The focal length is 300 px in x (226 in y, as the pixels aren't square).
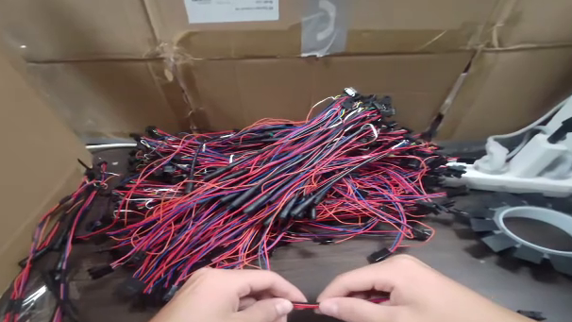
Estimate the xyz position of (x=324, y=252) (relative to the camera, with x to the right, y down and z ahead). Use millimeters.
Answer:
(41, 129, 294)

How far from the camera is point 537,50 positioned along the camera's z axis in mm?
398

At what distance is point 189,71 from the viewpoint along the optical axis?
42.3 centimetres

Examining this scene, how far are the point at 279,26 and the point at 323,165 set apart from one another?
0.691ft

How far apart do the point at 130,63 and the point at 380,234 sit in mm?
424

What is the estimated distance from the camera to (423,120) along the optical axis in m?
0.470

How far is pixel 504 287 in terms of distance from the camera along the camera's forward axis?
260 mm

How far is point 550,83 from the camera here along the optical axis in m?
0.438

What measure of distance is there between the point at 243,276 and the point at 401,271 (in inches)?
3.95

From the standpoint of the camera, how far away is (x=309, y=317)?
0.222 meters

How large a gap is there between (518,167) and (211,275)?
1.325 feet

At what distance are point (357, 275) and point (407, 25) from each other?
34.8cm

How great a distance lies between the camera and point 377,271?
0.180 metres

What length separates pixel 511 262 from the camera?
288mm

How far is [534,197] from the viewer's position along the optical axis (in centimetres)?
35.8

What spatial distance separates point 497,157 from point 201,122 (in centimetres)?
40.6

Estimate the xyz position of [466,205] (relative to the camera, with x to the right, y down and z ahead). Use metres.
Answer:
(0.209, 0.072, 0.353)

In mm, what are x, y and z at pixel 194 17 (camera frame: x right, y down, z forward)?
(-102, -199, 377)
